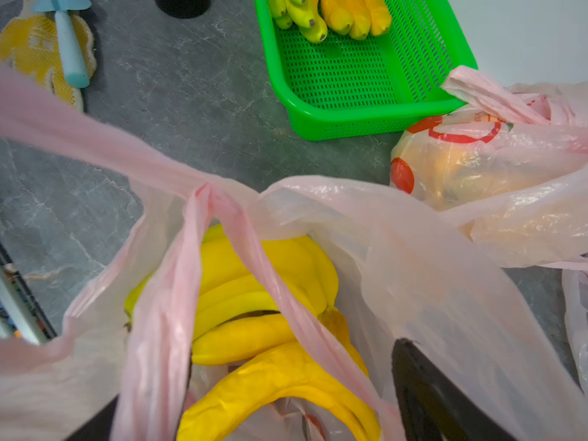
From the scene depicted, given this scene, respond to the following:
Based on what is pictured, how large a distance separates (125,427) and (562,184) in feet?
1.031

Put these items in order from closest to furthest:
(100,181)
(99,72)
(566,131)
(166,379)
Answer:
(166,379)
(566,131)
(100,181)
(99,72)

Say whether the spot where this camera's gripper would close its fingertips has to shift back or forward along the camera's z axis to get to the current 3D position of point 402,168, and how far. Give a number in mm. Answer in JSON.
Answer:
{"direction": "forward", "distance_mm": 213}

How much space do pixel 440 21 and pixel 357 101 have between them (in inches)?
5.44

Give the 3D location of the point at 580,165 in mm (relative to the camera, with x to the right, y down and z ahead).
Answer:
(267, -48, 234)

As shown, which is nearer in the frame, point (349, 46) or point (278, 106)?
point (278, 106)

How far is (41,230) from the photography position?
28.2cm

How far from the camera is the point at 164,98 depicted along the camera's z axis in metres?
0.350

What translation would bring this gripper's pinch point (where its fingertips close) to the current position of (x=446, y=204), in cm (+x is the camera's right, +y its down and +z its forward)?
(17.2, -6.5, 18.4)

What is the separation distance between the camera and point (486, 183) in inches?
10.19

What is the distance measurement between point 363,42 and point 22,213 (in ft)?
1.769

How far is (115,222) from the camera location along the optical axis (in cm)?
29.6

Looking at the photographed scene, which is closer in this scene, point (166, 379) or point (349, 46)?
point (166, 379)

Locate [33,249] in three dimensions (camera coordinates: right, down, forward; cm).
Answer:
(-29.7, 3.1, 27.6)

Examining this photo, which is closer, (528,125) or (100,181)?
(528,125)

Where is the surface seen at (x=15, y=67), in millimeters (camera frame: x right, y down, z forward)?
(-378, -193, 322)

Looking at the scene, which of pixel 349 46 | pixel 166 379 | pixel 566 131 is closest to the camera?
pixel 166 379

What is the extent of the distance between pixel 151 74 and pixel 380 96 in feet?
1.155

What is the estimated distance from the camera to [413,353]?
0.253 ft

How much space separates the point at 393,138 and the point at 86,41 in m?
0.467

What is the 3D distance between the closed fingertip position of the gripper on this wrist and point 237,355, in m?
0.105

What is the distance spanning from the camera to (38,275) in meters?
0.270

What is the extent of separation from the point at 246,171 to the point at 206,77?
0.521ft

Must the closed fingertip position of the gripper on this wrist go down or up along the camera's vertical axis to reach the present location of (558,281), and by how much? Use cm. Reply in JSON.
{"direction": "down", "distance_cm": 3.1}

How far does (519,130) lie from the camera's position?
0.827ft

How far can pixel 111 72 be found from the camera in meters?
0.349

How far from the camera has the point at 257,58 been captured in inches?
15.40
